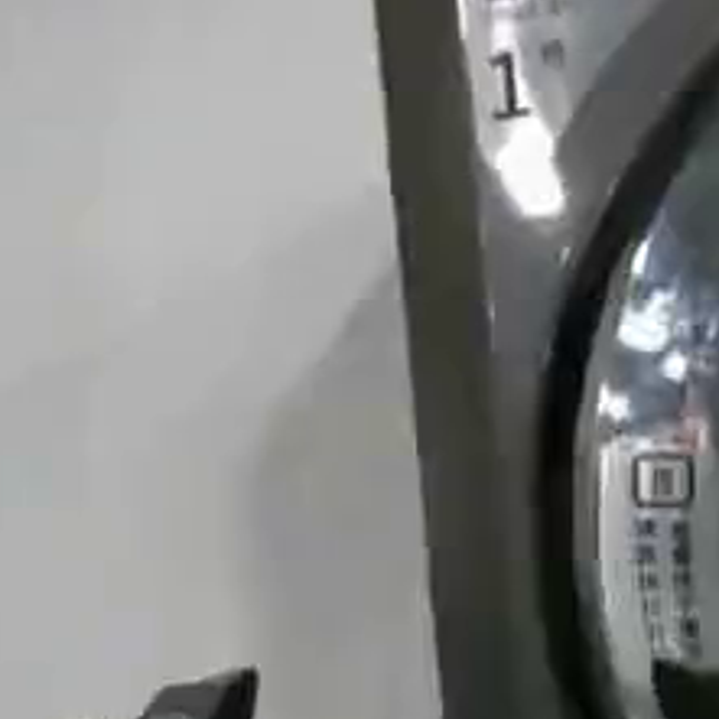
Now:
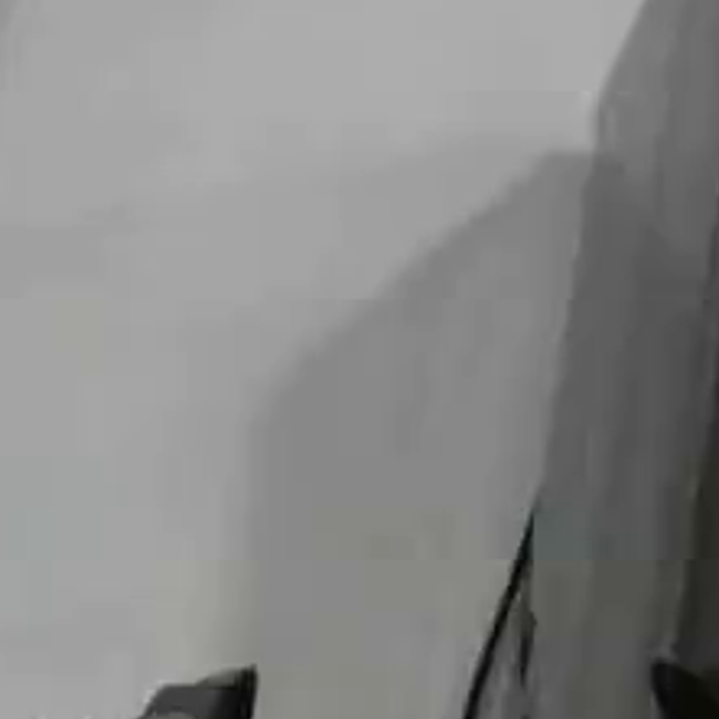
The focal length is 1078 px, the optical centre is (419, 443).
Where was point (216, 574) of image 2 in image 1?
[236, 651]
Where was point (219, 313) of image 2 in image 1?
[180, 420]
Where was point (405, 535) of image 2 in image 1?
[392, 572]
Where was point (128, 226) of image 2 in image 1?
[84, 366]
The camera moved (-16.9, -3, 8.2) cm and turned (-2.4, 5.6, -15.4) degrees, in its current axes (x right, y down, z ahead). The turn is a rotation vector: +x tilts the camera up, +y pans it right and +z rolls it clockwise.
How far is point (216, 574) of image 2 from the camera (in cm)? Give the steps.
Match in image 1: (236, 651)
Lens distortion: small
With the camera's turn undone = (236, 651) rotated by (2.4, -5.6, 15.4) degrees = (84, 538)
Shift in x = 84 − 216 = -132 px
Pixels from centre = 84 − 419 = -335 px
Depth = (focal length × move right − pixels from centre × move ahead) / shift = (1078 × (-16.9) − (-335) × 8.2) / (-132) = (-18218.2 − (-2747)) / (-132) = -15471.2 / (-132) = 117.2 cm
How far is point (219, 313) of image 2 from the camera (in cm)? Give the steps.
Match in image 1: (180, 420)
Lens distortion: small
With the camera's turn undone = (180, 420) rotated by (2.4, -5.6, 15.4) degrees = (88, 295)
Shift in x = 88 − 219 = -131 px
Pixels from centre = 88 − 419 = -331 px
Depth = (focal length × move right − pixels from centre × move ahead) / shift = (1078 × (-16.9) − (-331) × 8.2) / (-131) = (-18218.2 − (-2714.2)) / (-131) = -15504 / (-131) = 118.4 cm
